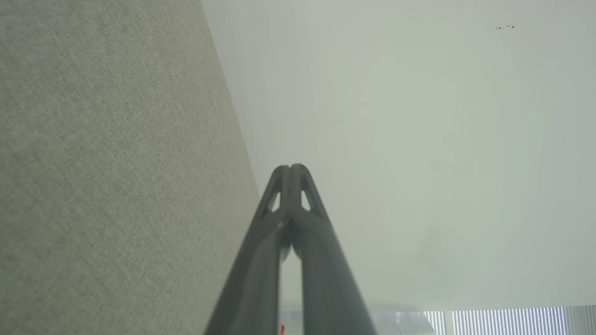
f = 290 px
Prompt: Which has the larger distance to the camera, the spot at [297, 27] or the spot at [471, 153]?
Response: The spot at [471, 153], I'd say.

Prompt: the spot at [69, 93] vs the spot at [494, 220], which is further away
Response: Looks like the spot at [494, 220].

Prompt: nearer the camera? the spot at [133, 298] or the spot at [358, 42]
Response: Looks like the spot at [133, 298].

Prompt: Judging from the image, how far is the spot at [297, 27] from the spot at [127, 90]?
Response: Best guess: 0.446 metres.

Prompt: What's the z-distance of the spot at [127, 90] from the camera?
Response: Somewhere near 0.195 metres.

Prompt: The spot at [69, 93] is how far from the spot at [133, 298]?
Response: Looks like 0.140 metres.

